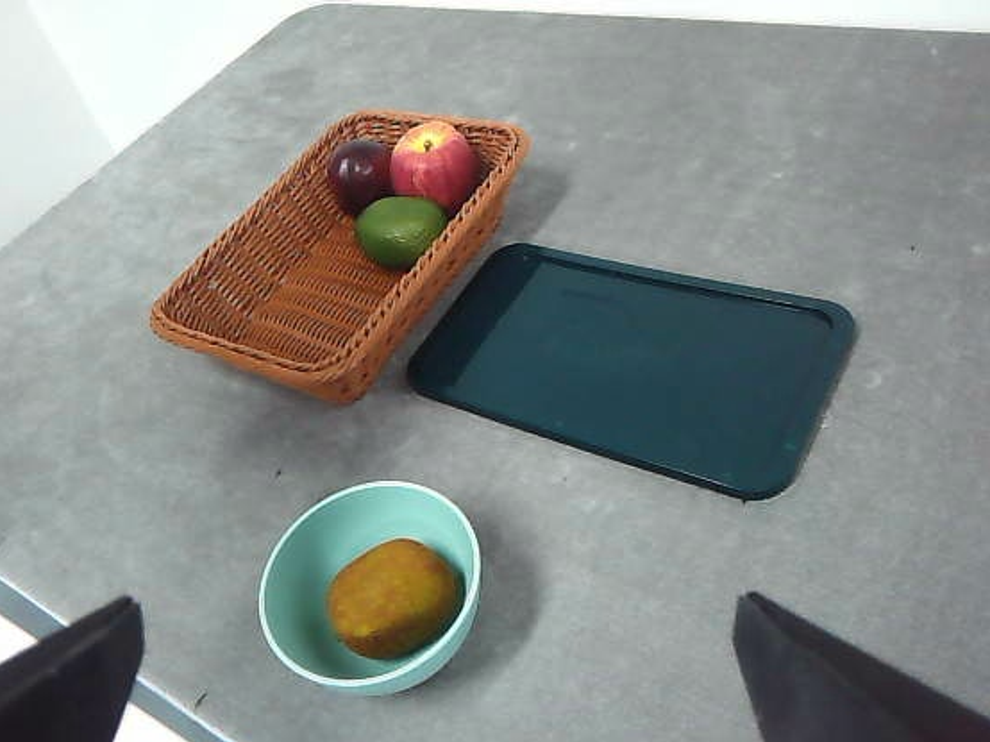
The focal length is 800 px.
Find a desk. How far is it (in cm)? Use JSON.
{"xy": [638, 592], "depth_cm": 44.1}
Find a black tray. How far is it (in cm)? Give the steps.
Position in the image: (635, 367)
Opposite edges: (459, 297), (825, 413)
Apparent size = sqrt((825 - 459)**2 + (413 - 297)**2) = 384 px
Real size ~ 27.0 cm
Depth = focal length * real size / apparent size = 800 * 27.0 / 384 = 56.2 cm
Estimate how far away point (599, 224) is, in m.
0.64
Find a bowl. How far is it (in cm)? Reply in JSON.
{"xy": [292, 617], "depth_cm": 43.9}
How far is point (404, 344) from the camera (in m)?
0.61
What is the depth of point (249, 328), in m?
0.65
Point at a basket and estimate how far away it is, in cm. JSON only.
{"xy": [272, 295], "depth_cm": 66.6}
